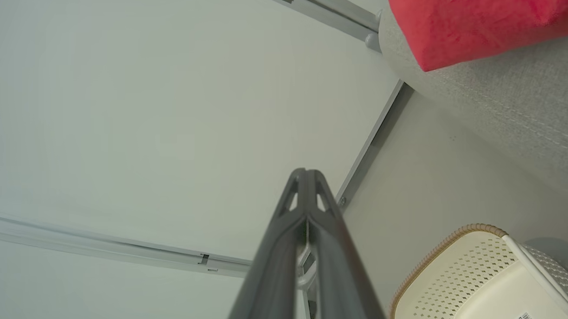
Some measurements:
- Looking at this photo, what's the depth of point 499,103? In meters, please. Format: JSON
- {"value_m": 0.209}
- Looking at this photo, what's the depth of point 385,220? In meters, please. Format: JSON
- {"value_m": 0.809}
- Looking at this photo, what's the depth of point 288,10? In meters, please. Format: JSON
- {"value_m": 0.698}
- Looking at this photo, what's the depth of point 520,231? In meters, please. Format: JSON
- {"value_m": 0.439}
